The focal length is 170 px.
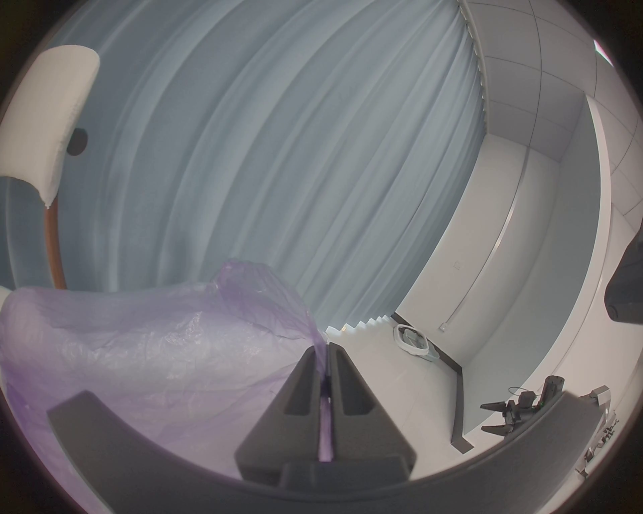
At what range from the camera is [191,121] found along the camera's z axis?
26.1 centimetres

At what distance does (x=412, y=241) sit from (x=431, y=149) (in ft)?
2.079

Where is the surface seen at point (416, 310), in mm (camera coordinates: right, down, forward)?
(1109, 615, 1832)

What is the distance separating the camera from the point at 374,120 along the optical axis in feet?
1.766

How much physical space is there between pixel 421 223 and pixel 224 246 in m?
1.232

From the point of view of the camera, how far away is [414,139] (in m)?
0.674

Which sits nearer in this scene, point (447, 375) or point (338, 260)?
point (338, 260)

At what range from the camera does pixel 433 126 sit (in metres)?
0.711

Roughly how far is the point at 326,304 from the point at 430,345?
1435 mm

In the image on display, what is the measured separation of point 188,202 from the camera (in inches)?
13.88

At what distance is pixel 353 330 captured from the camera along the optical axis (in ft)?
4.505

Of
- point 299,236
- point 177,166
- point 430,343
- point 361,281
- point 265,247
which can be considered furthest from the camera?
point 430,343

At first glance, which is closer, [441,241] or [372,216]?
[372,216]

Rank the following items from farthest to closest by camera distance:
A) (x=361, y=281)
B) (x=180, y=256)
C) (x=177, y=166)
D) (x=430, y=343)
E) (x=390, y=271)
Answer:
(x=430, y=343)
(x=390, y=271)
(x=361, y=281)
(x=180, y=256)
(x=177, y=166)

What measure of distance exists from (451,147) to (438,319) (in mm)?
1693

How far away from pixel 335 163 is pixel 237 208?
37.8 centimetres

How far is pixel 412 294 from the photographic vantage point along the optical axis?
189.7 centimetres

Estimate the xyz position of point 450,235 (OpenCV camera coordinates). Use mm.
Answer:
(1485, -254, 1704)

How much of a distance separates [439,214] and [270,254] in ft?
4.768

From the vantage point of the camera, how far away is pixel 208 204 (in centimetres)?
34.1

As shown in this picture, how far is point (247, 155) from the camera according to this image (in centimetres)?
36.3

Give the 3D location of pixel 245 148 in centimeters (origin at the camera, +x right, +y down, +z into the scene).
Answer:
(-16.5, -23.8, 32.2)
